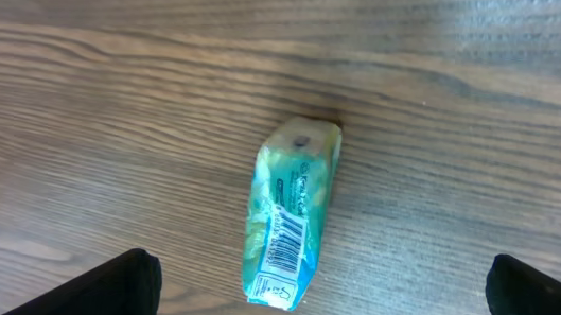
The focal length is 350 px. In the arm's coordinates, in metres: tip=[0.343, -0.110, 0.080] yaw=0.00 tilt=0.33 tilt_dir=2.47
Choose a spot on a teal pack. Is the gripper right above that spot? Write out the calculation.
Teal pack: at (296, 161)
Going straight down, the gripper lands at: (362, 174)
Offset right in the image: about -0.019 m
Offset up in the image: about 0.019 m
Image right, in the arm's axes = (cos(yaw), sin(yaw)) = (cos(0.00), sin(0.00)) = (1.000, 0.000)
Image up, in the arm's axes = (-sin(yaw), cos(yaw)) = (0.000, 1.000)
Move = offset right * image right + offset up * image up = -0.019 * (1.000, 0.000) + 0.019 * (0.000, 1.000) = (-0.019, 0.019) m
New position = tip + move = (0.343, -0.110) + (-0.019, 0.019) = (0.324, -0.091) m
Distance to move = sqrt((-0.019)^2 + 0.019^2) = 0.027 m
Lined up (within 0.02 m)? 0.027 >= 0.02, so no
